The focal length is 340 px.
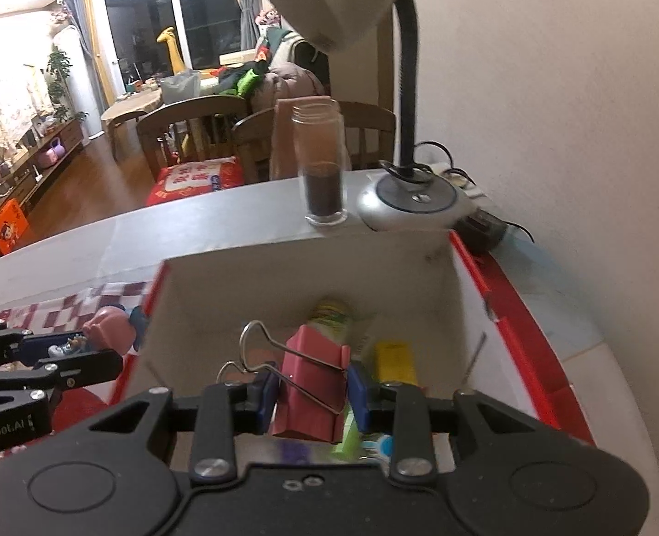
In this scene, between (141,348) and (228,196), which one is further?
(228,196)

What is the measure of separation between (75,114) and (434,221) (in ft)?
15.39

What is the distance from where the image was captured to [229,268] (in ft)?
1.03

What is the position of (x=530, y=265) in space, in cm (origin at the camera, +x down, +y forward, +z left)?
(-0.8, 42.7, -28.4)

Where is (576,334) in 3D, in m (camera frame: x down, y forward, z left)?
(0.074, 0.334, -0.301)

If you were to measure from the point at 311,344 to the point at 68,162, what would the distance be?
4.32 metres

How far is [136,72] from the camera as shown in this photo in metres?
3.49

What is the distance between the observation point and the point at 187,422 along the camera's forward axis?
3.13 inches

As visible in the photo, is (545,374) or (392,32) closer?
(545,374)

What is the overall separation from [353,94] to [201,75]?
3.542 feet

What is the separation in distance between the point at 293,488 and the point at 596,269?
51.6 cm

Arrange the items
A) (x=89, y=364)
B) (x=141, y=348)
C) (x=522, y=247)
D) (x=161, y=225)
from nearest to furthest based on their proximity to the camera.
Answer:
(x=89, y=364)
(x=141, y=348)
(x=522, y=247)
(x=161, y=225)

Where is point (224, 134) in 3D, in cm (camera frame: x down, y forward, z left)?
(-69.6, 162.9, 53.2)

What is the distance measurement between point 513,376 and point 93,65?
5071 millimetres

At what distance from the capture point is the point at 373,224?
1.582 ft

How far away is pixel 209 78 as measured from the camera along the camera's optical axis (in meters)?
2.21

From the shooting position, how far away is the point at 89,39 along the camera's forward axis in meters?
2.85

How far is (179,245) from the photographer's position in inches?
19.32

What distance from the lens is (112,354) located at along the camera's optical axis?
0.545 ft

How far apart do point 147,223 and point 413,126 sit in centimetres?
46.9

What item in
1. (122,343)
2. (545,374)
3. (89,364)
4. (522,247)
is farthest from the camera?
(522,247)

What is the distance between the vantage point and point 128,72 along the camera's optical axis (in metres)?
3.46

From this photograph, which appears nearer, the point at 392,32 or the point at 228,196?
the point at 228,196
